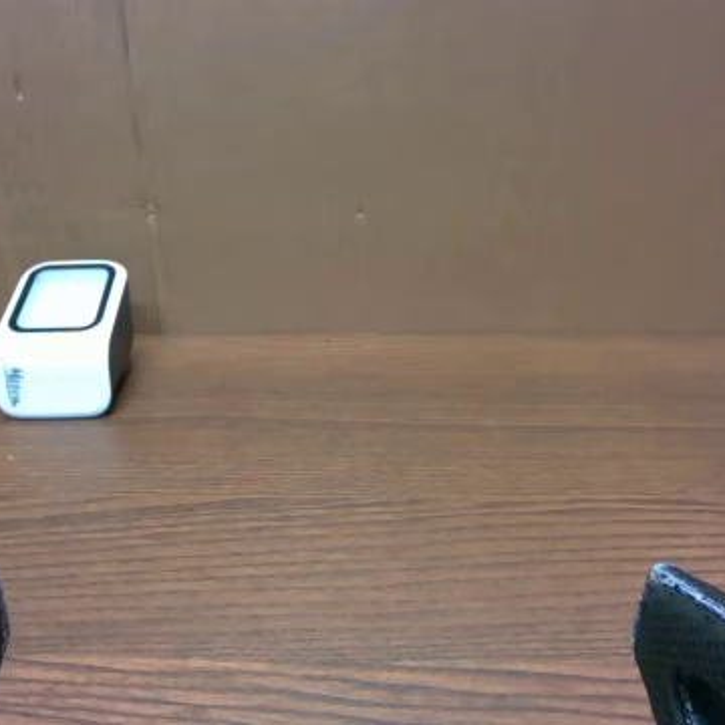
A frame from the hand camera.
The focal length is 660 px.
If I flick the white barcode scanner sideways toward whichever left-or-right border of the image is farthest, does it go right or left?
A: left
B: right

B: right

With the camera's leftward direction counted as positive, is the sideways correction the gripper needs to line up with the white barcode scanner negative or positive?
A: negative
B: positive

B: positive

